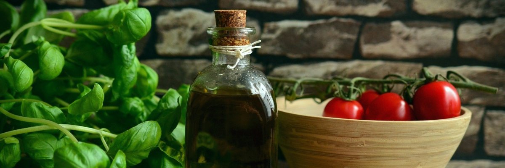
Please tell me the depth of the stone brick located at [347, 69] as seen from the camera.

72.5 cm

Find the distance between the surface at [249, 74] and the red tomato located at [389, 108].

14.3 cm

Distance of the gray brick located at [310, 38] from the lens?

71.8 cm

What's the distance from my viewpoint to the knotted string located at [235, 51]?

51.6 cm

Is the red tomato located at [389, 108] more distant from the camera than 120 cm?

no

How much distance separates the camera from the surface at [237, 115]?

51.1 cm

